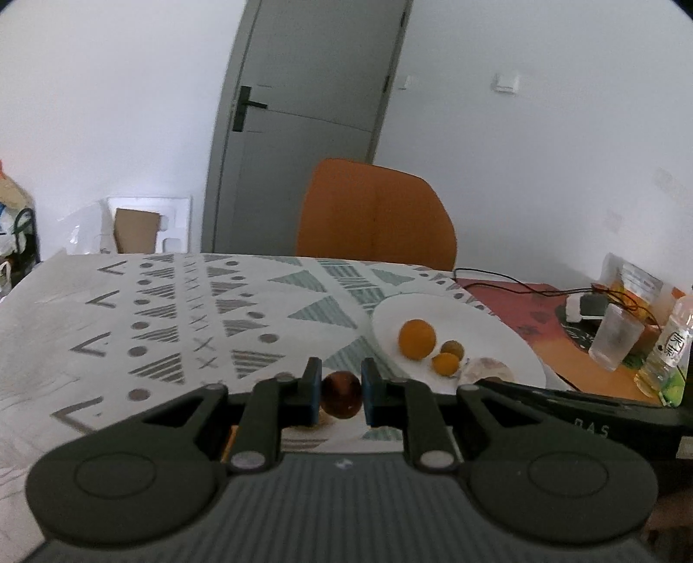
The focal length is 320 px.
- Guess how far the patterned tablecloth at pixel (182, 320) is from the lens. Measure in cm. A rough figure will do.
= 30
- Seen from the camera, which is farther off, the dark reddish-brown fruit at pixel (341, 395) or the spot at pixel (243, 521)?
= dark reddish-brown fruit at pixel (341, 395)
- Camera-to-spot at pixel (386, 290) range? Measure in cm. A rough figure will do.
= 47
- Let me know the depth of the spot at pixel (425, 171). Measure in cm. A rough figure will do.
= 136
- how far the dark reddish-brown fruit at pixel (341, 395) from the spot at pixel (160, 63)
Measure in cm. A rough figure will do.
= 167
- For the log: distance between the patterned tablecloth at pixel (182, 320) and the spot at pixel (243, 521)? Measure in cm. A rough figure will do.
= 30
